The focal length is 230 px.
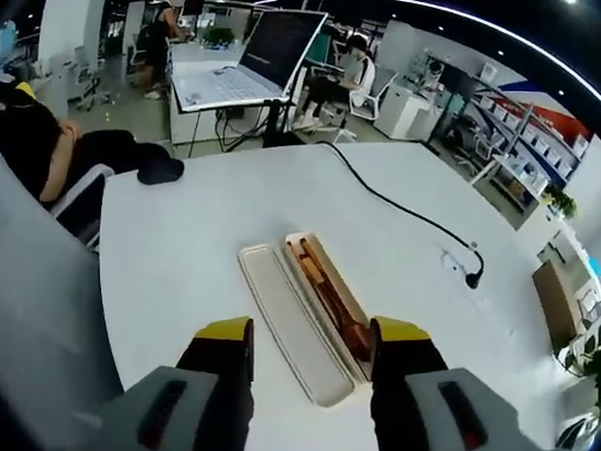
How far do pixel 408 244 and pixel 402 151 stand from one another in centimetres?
52.7

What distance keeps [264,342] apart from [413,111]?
352.4 cm

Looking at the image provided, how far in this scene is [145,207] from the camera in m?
0.34

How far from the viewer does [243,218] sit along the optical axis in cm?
38.3

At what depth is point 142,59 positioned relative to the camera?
2.33m

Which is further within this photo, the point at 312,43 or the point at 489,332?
the point at 312,43

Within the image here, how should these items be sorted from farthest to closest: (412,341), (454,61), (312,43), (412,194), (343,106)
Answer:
1. (454,61)
2. (343,106)
3. (412,194)
4. (312,43)
5. (412,341)

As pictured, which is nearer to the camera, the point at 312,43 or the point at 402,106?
the point at 312,43

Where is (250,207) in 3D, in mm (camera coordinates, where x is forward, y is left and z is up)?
(404, 89, 32)

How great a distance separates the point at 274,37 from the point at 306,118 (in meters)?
1.75

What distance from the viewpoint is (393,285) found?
1.186 feet

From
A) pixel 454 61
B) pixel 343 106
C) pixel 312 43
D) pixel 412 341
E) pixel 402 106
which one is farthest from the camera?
pixel 454 61

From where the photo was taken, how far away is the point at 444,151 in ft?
11.51

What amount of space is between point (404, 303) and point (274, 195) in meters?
0.31

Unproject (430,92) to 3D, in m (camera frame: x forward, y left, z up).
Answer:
(2.975, -2.179, 2.213)

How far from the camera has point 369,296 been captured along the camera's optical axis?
1.102 ft

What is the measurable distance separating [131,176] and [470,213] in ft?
3.16

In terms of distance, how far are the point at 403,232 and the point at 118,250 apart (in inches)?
21.10

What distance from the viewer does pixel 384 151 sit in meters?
0.76

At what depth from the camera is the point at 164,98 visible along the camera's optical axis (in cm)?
250.1

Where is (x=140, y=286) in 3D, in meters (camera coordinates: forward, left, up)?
(0.251, 0.215, -0.084)

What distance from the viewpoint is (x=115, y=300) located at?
223mm
